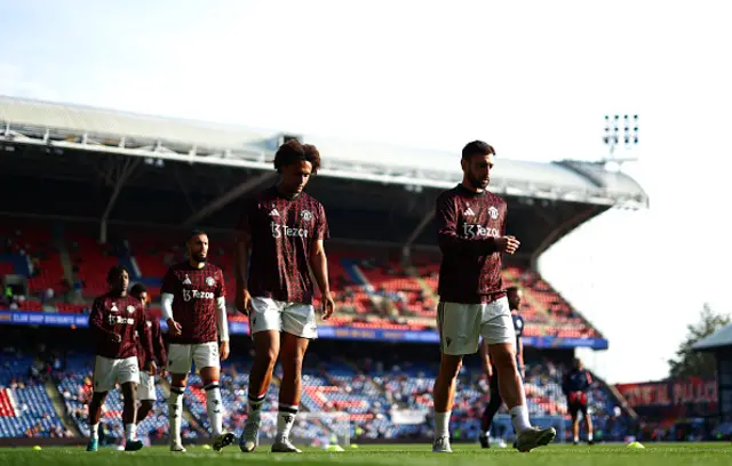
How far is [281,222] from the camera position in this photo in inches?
349

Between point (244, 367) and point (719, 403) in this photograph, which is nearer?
point (244, 367)

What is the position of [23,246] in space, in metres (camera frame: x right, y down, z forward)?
(-12.18, 0.47, 39.88)

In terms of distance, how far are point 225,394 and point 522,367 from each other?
2292 centimetres

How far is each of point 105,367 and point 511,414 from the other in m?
6.75

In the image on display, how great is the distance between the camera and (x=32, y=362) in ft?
120

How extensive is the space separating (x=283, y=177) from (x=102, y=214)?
3422cm

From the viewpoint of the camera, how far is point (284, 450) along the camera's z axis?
869 cm

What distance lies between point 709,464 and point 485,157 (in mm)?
3742

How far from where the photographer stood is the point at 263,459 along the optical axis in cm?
514

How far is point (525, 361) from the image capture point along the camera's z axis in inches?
1812

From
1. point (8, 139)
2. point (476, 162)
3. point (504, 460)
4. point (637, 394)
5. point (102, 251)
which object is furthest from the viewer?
point (637, 394)

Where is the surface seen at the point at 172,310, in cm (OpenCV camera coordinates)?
(-205, 82, 1186)

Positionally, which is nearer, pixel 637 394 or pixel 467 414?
pixel 467 414

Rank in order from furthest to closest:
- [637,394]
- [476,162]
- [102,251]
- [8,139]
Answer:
[637,394] → [102,251] → [8,139] → [476,162]

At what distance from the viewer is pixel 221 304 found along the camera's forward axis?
11961 millimetres

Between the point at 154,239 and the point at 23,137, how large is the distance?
8917mm

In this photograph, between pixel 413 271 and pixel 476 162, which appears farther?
pixel 413 271

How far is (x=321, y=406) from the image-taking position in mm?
37688

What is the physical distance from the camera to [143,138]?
36125mm

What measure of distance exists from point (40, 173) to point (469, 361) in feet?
58.4

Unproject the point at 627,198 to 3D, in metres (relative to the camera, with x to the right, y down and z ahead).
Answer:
(10.47, -1.40, 44.94)

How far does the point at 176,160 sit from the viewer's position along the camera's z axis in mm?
36719
